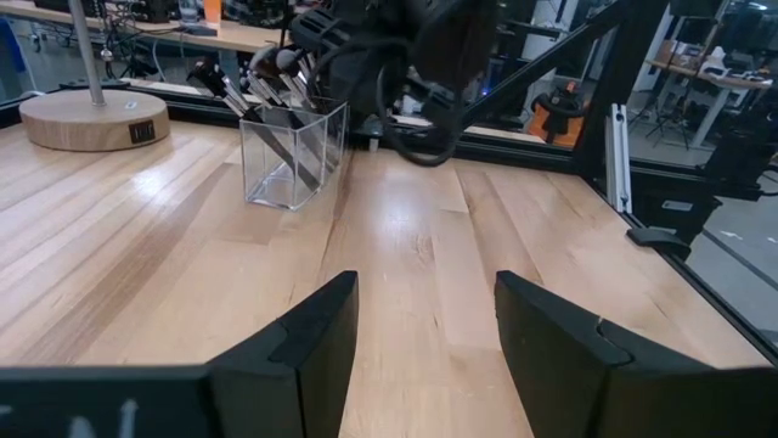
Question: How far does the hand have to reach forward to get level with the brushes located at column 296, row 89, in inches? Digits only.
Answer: 12.1

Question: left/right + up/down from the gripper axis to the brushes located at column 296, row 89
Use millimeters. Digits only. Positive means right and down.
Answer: (-105, -46)

